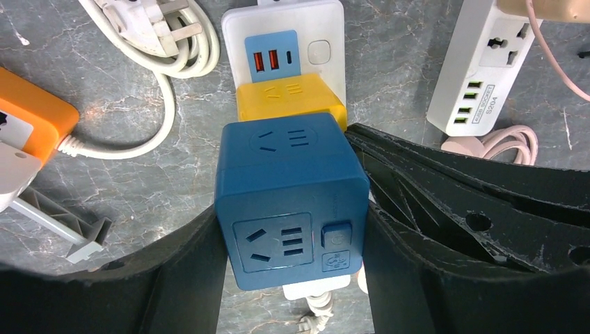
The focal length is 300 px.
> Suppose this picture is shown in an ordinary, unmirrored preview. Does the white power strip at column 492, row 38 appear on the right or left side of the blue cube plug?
Right
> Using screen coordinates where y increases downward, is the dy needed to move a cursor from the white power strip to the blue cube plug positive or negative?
Positive
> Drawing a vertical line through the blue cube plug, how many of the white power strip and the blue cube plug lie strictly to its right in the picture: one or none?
One
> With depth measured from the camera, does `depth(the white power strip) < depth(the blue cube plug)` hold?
No
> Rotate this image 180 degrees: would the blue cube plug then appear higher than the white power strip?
Yes
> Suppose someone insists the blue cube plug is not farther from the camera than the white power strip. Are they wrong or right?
Right
